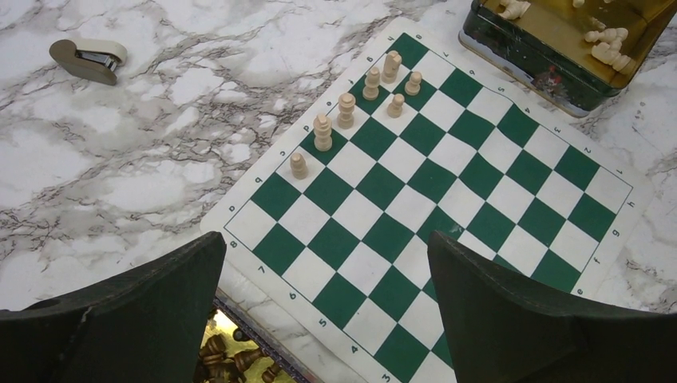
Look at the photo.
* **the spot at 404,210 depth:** 0.340 m
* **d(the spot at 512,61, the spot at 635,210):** 0.197 m
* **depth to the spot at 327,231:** 0.333 m
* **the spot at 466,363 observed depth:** 0.104 m
